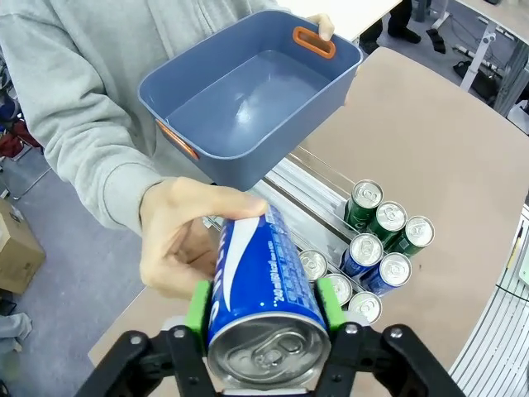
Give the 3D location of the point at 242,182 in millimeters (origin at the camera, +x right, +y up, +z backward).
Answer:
(-29, 23, -356)

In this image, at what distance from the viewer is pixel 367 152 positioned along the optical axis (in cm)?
65.8

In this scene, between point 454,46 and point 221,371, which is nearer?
point 221,371

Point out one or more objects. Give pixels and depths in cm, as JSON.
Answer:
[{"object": "blue can", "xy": [262, 286], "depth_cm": 11.4}]

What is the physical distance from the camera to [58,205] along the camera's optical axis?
177.5 centimetres

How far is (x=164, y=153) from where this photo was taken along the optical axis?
20.16 inches

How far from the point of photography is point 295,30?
0.427 meters

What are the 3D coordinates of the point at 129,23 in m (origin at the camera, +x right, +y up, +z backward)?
(-0.191, 0.249, -0.335)

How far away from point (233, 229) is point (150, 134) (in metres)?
0.373

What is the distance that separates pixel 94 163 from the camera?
287mm

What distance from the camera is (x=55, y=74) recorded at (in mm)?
291

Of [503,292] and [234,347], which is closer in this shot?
[234,347]

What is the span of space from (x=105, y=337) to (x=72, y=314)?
125.4 centimetres

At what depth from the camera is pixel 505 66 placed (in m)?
1.936

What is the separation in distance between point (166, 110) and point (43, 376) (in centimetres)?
193.6

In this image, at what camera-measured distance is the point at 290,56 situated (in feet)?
1.562

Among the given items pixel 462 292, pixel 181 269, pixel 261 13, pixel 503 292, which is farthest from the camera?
pixel 503 292

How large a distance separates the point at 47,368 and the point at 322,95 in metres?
2.053
